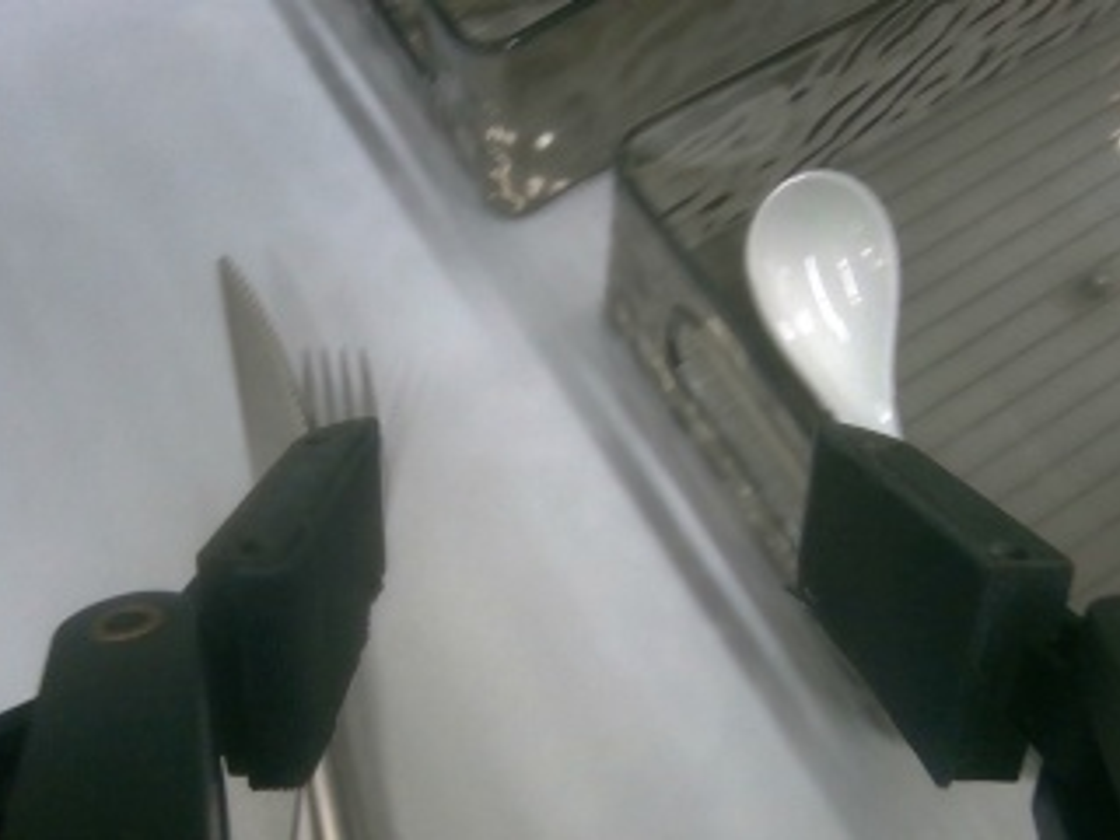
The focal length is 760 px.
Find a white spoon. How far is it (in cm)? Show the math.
Location: (820, 239)
Edges: (822, 173), (822, 400)
Size in pixels = 400 - 173 = 227 px
True size ~ 6.4 cm
Depth = focal length * true size / size in pixels = 760 * 6.4 / 227 = 21.4 cm
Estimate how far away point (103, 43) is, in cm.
27.5
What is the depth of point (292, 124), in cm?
26.1
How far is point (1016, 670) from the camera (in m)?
0.068
